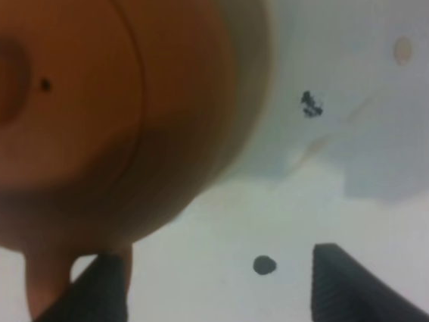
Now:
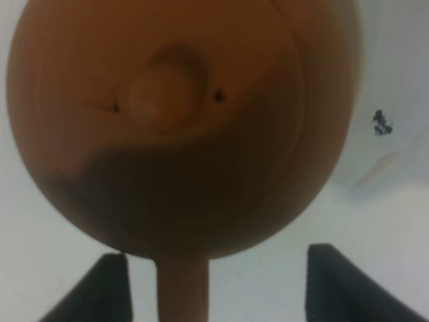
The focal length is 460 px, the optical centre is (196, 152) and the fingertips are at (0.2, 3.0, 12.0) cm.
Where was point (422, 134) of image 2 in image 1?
[356, 113]
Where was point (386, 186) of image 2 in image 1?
[321, 171]
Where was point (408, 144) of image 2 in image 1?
[341, 125]
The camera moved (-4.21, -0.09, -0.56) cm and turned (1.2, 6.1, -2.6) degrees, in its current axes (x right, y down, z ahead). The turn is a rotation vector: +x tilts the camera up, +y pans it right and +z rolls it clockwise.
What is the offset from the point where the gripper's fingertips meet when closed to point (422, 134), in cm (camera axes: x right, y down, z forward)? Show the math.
Same point in image 1: (356, 113)
Lens distortion: small
With the camera's turn undone = (356, 113) rotated by (-1.2, -6.1, 2.6) degrees = (304, 130)
Parallax in x = 304 - 422 = -118 px
Pixels from centre = 304 - 196 = 108 px
Depth = (focal length * move right - pixels from centre * move ahead) / parallax = (460 * (-4.21) - 108 * (-0.56)) / (-118) = (-1936.6 - (-60.48)) / (-118) = -1876.12 / (-118) = 15.9 cm
Right of the camera = (x - centre x) * depth / focal length = (422 - 196) * 15.9 / 460 = 7.8 cm
Down from the camera = (y - centre y) * depth / focal length = (134 - 152) * 15.9 / 460 = -0.6 cm
Offset = (right, down, depth) - fingertips = (7.8, -0.6, 15.9) - (0.2, 3.0, 12.0) = (7.6, -3.6, 3.9) cm
If I closed now, would that point be between the fingertips? no
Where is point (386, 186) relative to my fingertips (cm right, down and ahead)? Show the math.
Same point in image 1: (321, 171)
Lens distortion: small
With the camera's turn undone = (321, 171) rotated by (-1.2, -6.1, 2.6) degrees = (269, 185)
Parallax in x = 269 - 386 = -117 px
Pixels from centre = 269 - 196 = 73 px
Depth = (focal length * move right - pixels from centre * move ahead) / parallax = (460 * (-4.21) - 73 * (-0.56)) / (-117) = (-1936.6 - (-40.88)) / (-117) = -1895.72 / (-117) = 16.2 cm
Right of the camera = (x - centre x) * depth / focal length = (386 - 196) * 16.2 / 460 = 6.7 cm
Down from the camera = (y - centre y) * depth / focal length = (186 - 152) * 16.2 / 460 = 1.2 cm
Offset = (right, down, depth) - fingertips = (6.7, 1.2, 16.2) - (0.2, 3.0, 12.0) = (6.5, -1.8, 4.2) cm
If I closed now, would that point be between the fingertips? no
